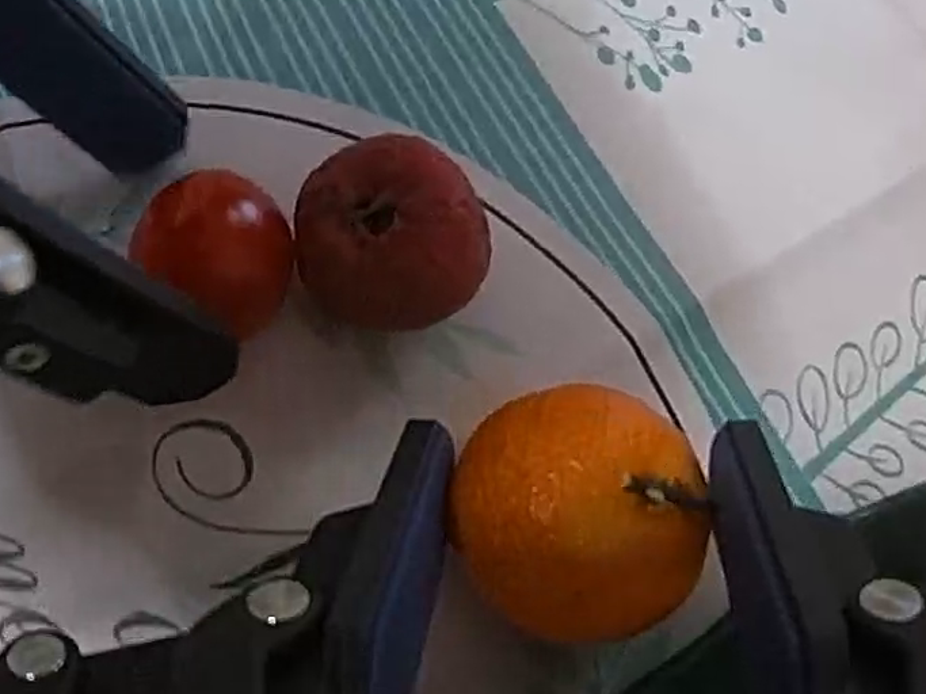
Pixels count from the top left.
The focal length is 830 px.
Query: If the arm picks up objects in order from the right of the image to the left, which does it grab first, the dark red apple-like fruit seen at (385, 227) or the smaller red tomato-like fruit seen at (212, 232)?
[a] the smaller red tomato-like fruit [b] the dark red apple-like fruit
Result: [b] the dark red apple-like fruit
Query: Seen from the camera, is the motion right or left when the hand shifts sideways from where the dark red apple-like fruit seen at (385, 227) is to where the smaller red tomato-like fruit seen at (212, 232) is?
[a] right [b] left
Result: [b] left
